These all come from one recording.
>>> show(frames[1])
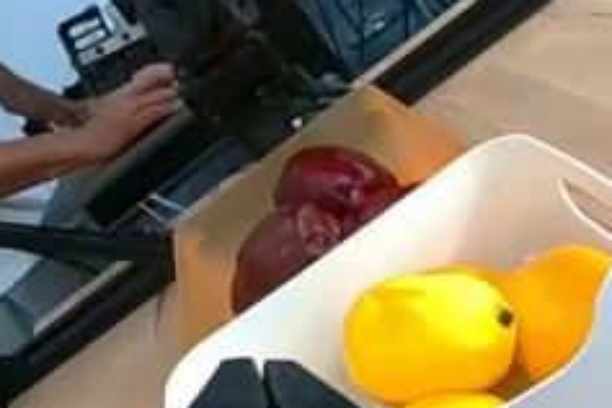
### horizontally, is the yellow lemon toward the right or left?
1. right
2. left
1

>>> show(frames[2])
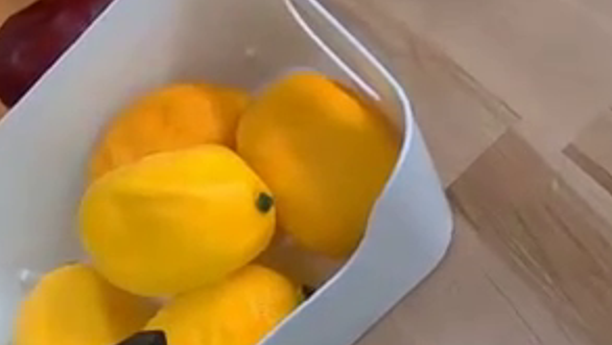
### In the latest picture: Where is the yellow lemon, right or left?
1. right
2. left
2

